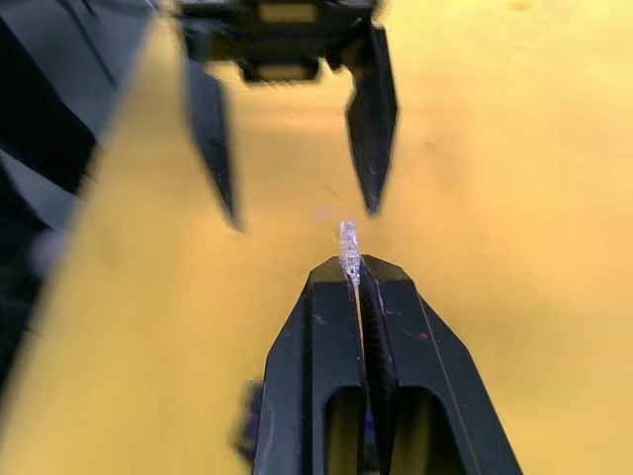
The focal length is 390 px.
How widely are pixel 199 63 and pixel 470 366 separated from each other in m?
0.13

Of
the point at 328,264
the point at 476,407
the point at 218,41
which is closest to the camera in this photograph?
the point at 476,407

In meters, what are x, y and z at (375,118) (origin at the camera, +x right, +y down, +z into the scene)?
(0.022, -0.043, 0.145)

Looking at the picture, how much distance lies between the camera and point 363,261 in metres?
0.09

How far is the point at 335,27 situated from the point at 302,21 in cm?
1.5

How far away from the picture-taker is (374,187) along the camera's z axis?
142 millimetres

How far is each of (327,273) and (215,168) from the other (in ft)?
0.24

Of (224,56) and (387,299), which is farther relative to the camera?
(224,56)

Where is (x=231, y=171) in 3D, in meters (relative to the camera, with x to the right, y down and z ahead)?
(-0.030, -0.022, 0.139)

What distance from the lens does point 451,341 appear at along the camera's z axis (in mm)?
67

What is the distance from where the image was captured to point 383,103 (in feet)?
0.47

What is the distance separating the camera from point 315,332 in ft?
0.21

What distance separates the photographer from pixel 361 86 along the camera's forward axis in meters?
0.15

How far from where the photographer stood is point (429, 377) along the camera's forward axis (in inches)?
2.39

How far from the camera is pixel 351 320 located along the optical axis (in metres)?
0.07

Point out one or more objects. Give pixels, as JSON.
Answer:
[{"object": "clear fuse", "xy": [348, 247]}]

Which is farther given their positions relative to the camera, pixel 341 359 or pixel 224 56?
pixel 224 56

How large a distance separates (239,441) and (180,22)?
0.606 ft
